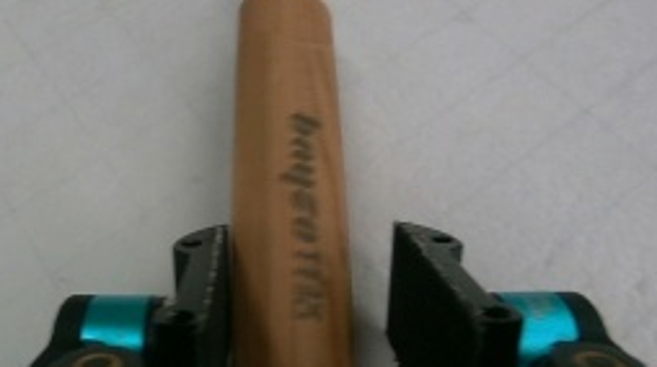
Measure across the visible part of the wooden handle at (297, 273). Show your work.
Real span: about 1.8 cm
Endpoints: (237, 275), (348, 273)
Span in the image = sqrt((348 - 237)^2 + (275 - 273)^2) = 111 px
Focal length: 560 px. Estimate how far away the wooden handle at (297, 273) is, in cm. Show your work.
Depth = focal length * real span / span in the image = 560 * 1.8 / 111 = 9.1 cm
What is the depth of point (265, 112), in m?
0.100
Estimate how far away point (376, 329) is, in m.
0.096
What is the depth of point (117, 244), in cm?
11.9
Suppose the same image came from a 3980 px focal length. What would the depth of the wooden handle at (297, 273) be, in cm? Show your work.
Depth = focal length * real span / span in the image = 3980 * 1.8 / 111 = 64.5 cm
